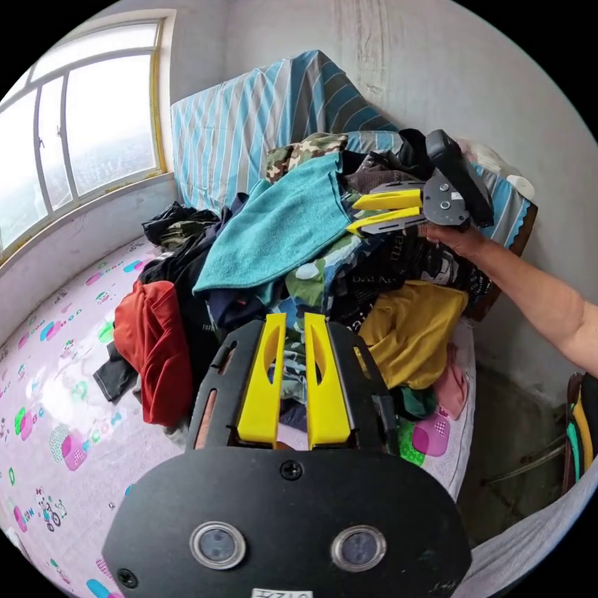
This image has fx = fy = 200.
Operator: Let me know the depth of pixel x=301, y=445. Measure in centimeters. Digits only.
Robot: 39.4
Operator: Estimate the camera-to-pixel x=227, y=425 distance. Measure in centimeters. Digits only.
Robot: 5.8
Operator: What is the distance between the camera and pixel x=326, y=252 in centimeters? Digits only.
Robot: 37.0
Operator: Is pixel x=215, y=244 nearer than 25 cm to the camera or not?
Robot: No.
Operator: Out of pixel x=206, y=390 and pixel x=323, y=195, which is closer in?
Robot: pixel x=206, y=390
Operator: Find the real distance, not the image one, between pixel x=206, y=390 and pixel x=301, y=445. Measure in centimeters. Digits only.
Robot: 44.7
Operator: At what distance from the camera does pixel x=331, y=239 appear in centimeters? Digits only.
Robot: 37.1
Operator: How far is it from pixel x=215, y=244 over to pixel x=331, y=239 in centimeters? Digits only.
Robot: 31.4
